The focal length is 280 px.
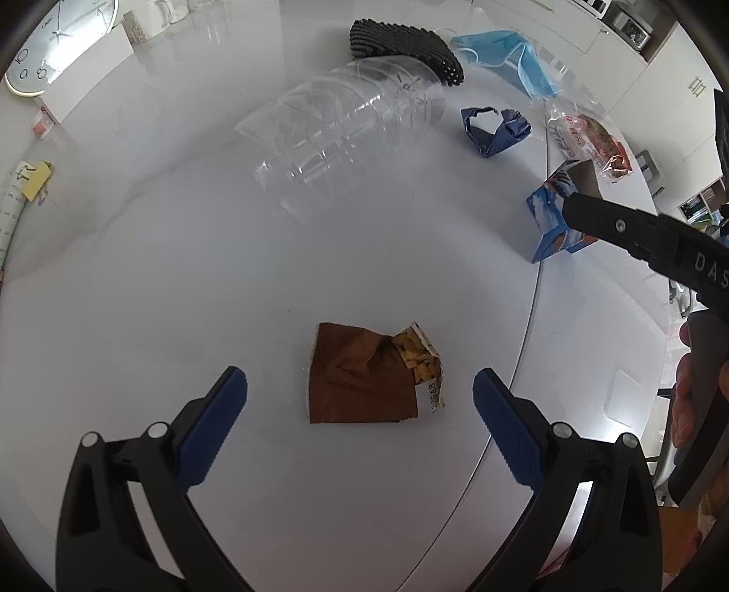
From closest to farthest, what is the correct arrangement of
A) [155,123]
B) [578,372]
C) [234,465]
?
1. [234,465]
2. [578,372]
3. [155,123]

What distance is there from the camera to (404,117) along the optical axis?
127 mm

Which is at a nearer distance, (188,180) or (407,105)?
(407,105)

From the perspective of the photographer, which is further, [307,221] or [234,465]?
[307,221]

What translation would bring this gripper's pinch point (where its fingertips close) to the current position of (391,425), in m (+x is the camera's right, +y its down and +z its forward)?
(0.016, 0.030, 0.002)

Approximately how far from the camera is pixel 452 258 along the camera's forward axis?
0.157 meters

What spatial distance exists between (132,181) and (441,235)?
235 millimetres

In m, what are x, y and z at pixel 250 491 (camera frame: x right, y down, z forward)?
(-0.059, 0.104, 0.116)

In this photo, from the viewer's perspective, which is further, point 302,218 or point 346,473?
point 302,218

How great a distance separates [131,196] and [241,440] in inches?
7.45

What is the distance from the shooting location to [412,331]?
12.6cm

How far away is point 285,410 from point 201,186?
0.150 m

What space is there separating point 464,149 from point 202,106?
226 millimetres

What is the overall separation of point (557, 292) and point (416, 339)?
0.388 feet

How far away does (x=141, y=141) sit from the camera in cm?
16.4

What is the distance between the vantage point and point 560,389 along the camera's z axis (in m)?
0.143

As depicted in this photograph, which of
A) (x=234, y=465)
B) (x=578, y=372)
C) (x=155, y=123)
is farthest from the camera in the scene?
(x=155, y=123)

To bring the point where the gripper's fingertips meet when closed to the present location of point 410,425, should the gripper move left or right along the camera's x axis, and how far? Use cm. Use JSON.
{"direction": "right", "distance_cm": 2.6}

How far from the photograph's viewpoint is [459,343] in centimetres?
14.5

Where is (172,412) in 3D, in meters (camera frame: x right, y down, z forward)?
(-0.105, 0.064, 0.122)

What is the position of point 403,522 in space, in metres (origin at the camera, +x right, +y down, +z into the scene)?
(0.024, 0.126, 0.118)

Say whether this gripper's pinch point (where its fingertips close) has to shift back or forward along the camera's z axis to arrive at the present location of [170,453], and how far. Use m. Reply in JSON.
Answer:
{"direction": "back", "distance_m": 0.074}

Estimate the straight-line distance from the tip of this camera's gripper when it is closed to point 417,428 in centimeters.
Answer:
4.5

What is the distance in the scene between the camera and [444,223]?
0.162 m

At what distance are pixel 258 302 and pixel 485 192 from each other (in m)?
0.162

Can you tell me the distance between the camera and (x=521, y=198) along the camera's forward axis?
0.175 meters

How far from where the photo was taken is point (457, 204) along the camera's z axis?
0.167 meters
